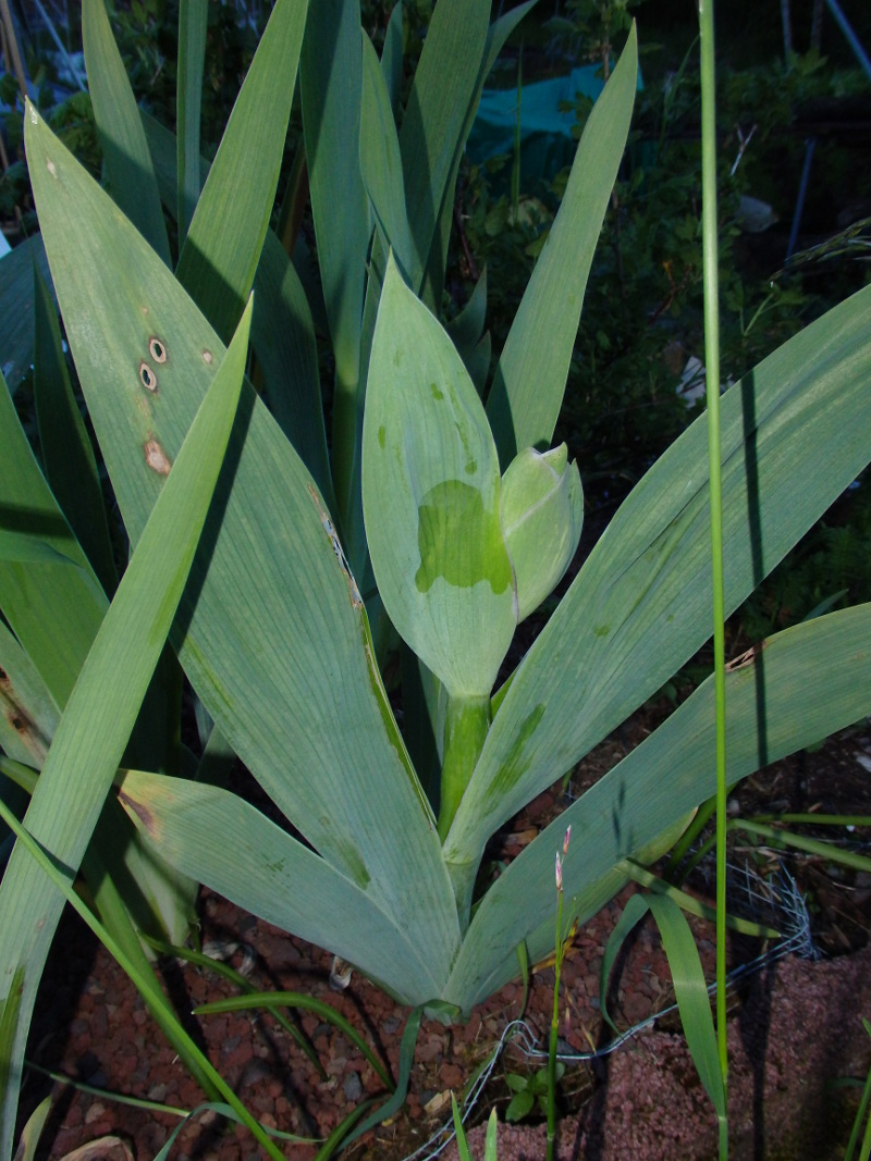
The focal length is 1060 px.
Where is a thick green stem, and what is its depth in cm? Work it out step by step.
Pixel: (462, 752)
Edge pixels: (442, 842), (473, 698)
Apparent span = sqrt((473 - 442)^2 + (842 - 698)^2) = 147 px
Physical span: about 4.9 cm
Distance = focal length * physical span / apparent span = 1060 * 4.9 / 147 = 35.3 cm
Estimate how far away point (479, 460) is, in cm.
29.0
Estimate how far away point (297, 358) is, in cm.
41.2
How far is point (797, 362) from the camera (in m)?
0.294
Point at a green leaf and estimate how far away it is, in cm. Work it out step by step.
Pixel: (250, 555)
Edge pixels: (35, 131), (446, 973)
Apparent span = sqrt((446 - 35)^2 + (973 - 131)^2) = 937 px
Physical span: about 26.1 cm
Distance = focal length * physical span / apparent span = 1060 * 26.1 / 937 = 29.5 cm
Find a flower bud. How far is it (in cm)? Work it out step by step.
Pixel: (539, 520)
Edge pixels: (527, 616), (546, 453)
Apparent span = sqrt((546 - 527)^2 + (616 - 453)^2) = 164 px
Physical span: about 4.6 cm
Distance = focal length * physical span / apparent span = 1060 * 4.6 / 164 = 29.7 cm
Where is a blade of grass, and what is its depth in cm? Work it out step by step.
Pixel: (303, 1005)
Edge pixels: (198, 1005), (389, 1075)
Apparent span = sqrt((389 - 198)^2 + (1075 - 1005)^2) = 203 px
Physical span: about 7.7 cm
Distance = focal length * physical span / apparent span = 1060 * 7.7 / 203 = 40.2 cm
